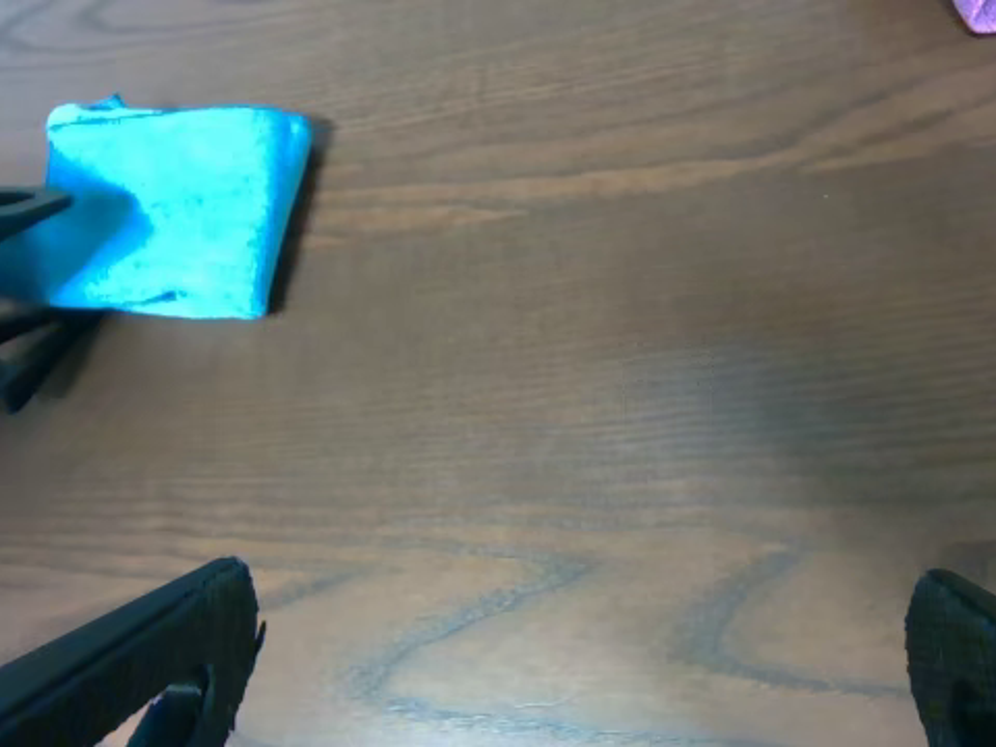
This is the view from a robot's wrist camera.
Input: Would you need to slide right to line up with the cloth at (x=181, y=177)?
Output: No
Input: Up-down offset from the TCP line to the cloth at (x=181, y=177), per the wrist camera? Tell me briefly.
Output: 16 millimetres up.
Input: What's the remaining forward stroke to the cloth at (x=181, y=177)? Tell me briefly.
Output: Roughly 303 millimetres ahead of the tips.
